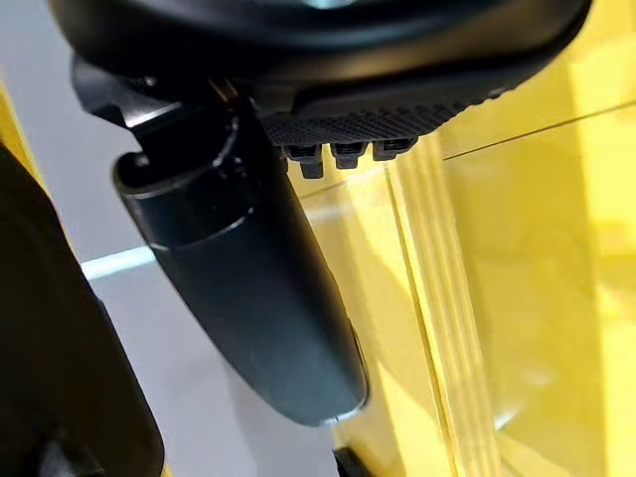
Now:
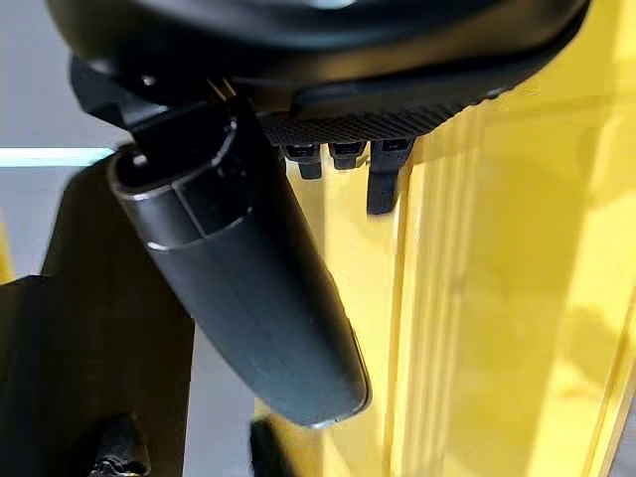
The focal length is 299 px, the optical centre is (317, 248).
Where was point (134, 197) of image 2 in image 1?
on the gripper
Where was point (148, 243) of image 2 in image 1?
on the gripper
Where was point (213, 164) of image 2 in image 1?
on the gripper
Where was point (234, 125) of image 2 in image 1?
on the gripper
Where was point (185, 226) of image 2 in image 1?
on the gripper
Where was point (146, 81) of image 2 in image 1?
on the gripper
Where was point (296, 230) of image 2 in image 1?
on the gripper
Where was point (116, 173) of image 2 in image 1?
on the gripper
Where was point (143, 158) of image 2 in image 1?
on the gripper
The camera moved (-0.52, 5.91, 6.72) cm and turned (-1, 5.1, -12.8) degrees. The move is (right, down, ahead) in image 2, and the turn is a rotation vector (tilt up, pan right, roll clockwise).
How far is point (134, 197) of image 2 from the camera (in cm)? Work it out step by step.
In image 1: it moves with the camera, so can't triangulate
Estimated depth ≈ 5.1 cm
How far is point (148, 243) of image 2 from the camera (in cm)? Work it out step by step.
In image 1: it moves with the camera, so can't triangulate
Estimated depth ≈ 5.7 cm
